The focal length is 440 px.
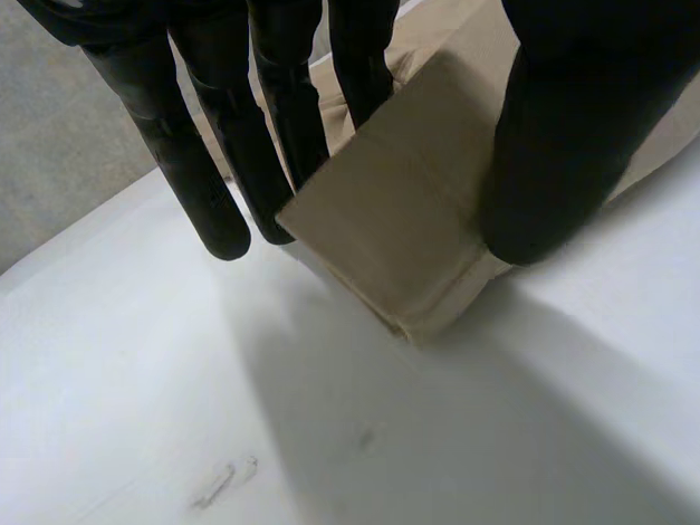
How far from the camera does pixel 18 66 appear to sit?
0.520 m

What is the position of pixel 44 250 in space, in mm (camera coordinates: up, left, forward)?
(15, 406, 579)

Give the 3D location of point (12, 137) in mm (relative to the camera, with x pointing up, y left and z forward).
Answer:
(155, 419, 543)

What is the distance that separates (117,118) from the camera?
0.581 metres

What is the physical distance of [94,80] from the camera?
555mm

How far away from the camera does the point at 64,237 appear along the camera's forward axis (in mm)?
581

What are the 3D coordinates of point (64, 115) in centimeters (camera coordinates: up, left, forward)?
(18.7, 36.4, 55.6)

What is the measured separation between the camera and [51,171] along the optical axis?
0.573 m

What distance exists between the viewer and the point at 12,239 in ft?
1.916

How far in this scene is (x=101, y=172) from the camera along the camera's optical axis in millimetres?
597

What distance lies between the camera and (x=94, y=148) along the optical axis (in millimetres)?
583

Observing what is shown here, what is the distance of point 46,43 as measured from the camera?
1.715 feet
